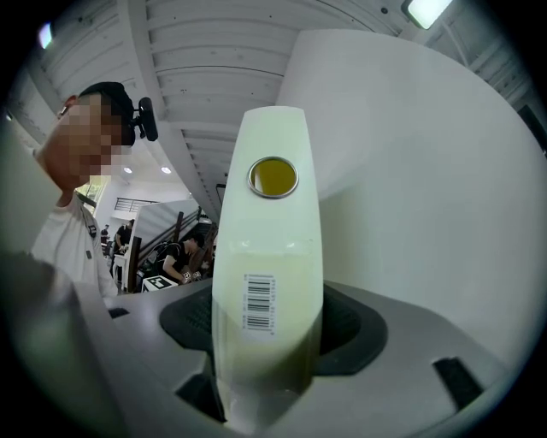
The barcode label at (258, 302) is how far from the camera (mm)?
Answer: 77 mm.
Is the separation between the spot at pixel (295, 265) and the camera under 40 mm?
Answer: Nope.
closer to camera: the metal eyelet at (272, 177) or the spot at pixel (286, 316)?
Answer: The spot at pixel (286, 316).
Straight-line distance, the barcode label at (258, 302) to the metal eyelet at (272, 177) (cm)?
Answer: 9.2 cm.
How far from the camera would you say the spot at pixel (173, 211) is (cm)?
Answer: 407.5 cm.
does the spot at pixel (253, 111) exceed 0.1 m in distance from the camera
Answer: Yep.
